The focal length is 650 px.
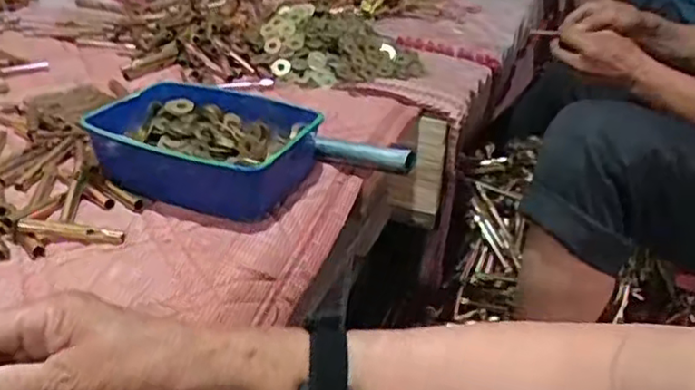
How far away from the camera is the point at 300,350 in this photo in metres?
0.368

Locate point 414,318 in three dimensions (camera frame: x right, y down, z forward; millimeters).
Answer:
(114, 211, 1117)

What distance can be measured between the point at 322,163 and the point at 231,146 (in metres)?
0.094

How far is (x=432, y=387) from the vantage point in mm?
362

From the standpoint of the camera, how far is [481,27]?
1272mm

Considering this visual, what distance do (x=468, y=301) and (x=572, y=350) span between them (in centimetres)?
72.6

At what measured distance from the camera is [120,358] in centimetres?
34.4

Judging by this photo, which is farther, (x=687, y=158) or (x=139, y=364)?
(x=687, y=158)

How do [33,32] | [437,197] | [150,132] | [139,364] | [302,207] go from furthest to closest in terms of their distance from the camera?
1. [33,32]
2. [437,197]
3. [150,132]
4. [302,207]
5. [139,364]

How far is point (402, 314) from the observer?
3.666 ft

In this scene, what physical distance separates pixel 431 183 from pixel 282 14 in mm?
332

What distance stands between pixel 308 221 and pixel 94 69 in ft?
1.592

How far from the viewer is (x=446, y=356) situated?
37.0 centimetres

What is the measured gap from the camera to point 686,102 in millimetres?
897

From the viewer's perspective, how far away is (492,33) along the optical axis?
1254 millimetres

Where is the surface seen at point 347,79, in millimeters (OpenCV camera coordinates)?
(1, -161, 911)

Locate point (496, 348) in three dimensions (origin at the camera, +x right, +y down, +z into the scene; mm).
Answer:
(85, 87, 372)

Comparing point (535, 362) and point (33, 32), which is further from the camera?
point (33, 32)

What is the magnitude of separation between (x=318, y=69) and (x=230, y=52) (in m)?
0.122

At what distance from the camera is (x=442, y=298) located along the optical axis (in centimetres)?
108.3

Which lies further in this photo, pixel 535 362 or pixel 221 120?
pixel 221 120

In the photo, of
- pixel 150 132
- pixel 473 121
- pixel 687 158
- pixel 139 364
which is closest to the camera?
pixel 139 364

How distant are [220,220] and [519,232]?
0.659 m
